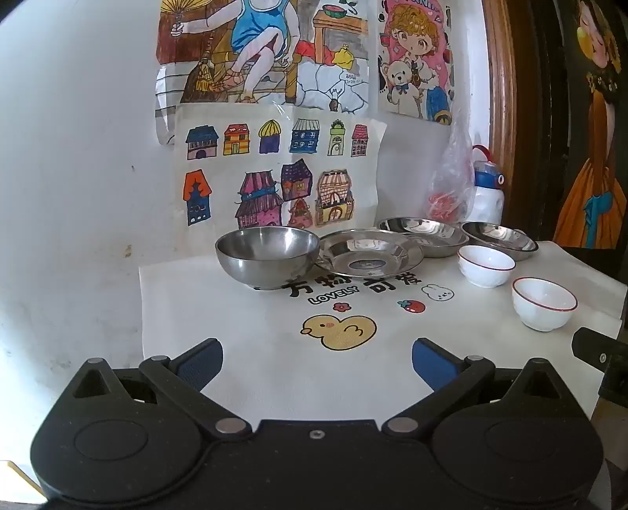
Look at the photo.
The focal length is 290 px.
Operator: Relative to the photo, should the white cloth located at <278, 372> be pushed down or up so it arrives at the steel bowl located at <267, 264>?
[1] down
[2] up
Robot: 2
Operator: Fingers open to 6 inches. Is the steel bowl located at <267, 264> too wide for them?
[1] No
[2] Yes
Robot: 1
